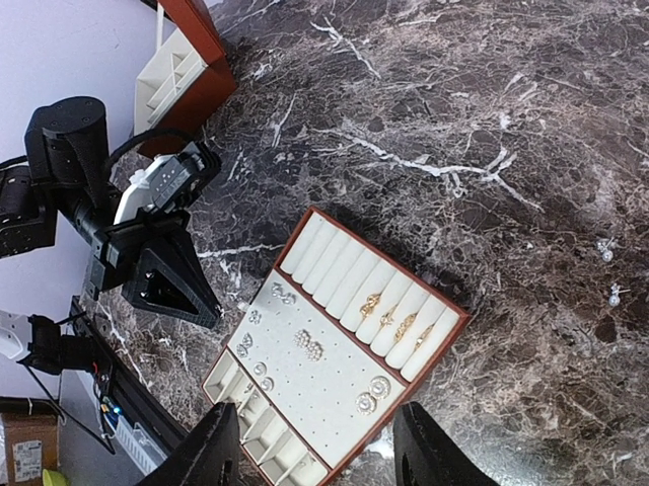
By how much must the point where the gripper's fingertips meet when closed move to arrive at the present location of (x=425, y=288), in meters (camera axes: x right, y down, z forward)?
(0.072, -0.023, 0.126)

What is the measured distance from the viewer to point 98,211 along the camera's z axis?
0.256 meters

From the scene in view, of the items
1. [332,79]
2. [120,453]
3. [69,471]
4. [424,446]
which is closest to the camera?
[424,446]

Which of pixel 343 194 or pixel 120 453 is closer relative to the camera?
pixel 343 194

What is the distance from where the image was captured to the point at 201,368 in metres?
0.354

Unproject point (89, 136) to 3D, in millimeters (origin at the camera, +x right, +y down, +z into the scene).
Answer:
(-170, -81, 216)

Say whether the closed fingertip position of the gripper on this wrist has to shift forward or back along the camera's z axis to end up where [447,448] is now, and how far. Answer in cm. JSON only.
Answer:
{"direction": "back", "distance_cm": 2.8}

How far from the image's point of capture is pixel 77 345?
48.1 cm

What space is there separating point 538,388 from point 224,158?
402 millimetres

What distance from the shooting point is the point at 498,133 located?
23.2cm

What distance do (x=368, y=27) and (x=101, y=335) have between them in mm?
627

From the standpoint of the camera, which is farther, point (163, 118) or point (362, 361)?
point (163, 118)

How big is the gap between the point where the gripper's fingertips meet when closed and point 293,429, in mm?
179

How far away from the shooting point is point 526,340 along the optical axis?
191 millimetres

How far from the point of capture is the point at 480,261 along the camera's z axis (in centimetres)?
22.2

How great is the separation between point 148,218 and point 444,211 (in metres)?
0.227

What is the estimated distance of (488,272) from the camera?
0.217m

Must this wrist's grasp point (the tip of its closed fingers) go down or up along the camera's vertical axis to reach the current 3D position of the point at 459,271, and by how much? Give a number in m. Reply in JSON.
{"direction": "up", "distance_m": 0.032}

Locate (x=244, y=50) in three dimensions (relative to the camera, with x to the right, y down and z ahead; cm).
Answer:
(-10.7, -29.3, 46.4)

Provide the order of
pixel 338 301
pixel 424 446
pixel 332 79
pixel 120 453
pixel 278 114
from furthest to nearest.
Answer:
pixel 120 453, pixel 278 114, pixel 332 79, pixel 338 301, pixel 424 446

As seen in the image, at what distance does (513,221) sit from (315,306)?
0.520ft

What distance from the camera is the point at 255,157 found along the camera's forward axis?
38.1 cm

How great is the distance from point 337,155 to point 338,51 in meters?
0.140

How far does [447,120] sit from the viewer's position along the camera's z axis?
0.259 meters

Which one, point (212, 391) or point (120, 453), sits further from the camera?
point (120, 453)

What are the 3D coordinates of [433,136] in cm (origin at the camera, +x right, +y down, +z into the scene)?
(9.6, -8.8, 26.4)

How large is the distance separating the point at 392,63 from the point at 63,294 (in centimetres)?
78.9
